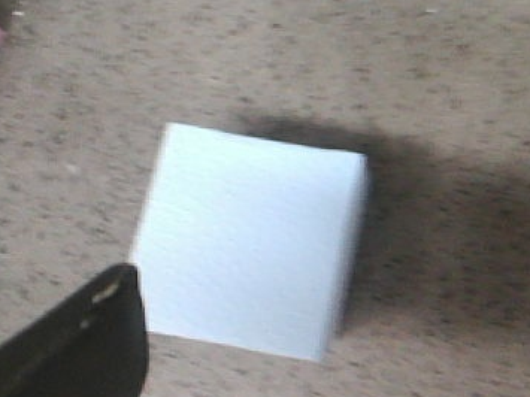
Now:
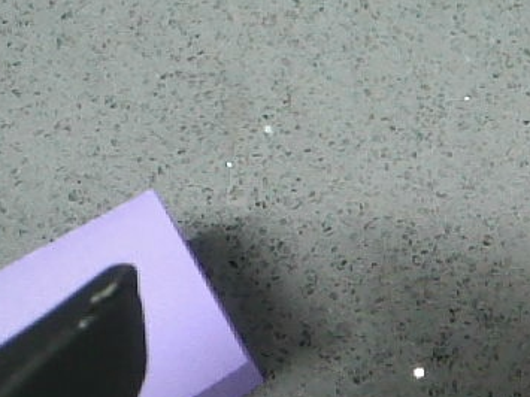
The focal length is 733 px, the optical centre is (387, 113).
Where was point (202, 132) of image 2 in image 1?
out of view
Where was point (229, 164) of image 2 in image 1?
out of view
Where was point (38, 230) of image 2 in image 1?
out of view
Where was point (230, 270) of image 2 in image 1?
out of view
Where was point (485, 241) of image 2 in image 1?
out of view
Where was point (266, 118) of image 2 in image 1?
out of view
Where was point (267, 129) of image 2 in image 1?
out of view
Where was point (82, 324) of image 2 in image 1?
on the gripper
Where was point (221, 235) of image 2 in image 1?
out of view
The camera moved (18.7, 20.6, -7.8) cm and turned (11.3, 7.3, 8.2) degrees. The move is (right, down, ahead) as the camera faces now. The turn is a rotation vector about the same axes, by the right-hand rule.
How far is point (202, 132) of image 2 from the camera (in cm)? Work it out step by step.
In image 1: out of view, so can't triangulate
Estimated depth ≈ 29.4 cm
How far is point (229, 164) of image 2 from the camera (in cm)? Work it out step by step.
In image 1: out of view, so can't triangulate
Estimated depth ≈ 28.9 cm
